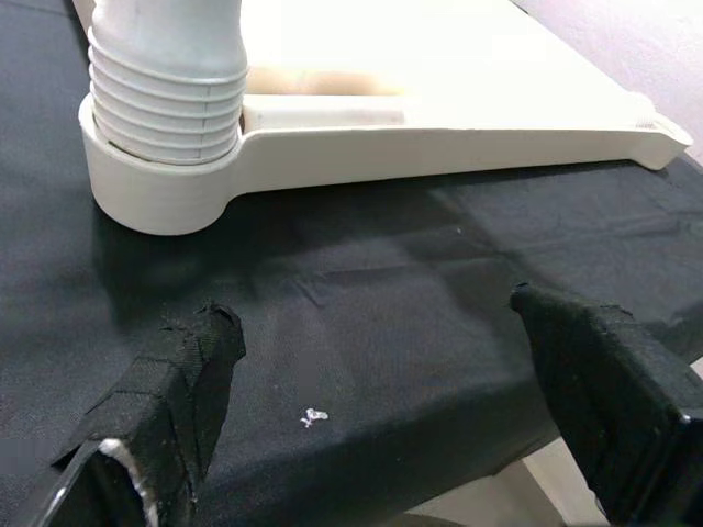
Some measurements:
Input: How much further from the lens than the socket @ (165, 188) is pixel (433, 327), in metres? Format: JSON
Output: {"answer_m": 0.041}
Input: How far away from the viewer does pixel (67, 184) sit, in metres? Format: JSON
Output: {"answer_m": 0.213}
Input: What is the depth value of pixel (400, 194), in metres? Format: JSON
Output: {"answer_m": 0.300}
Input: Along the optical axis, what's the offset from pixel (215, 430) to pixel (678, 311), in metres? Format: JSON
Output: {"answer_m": 0.226}
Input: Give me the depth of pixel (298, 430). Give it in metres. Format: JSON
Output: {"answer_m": 0.177}
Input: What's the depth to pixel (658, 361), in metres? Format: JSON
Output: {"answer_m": 0.068}
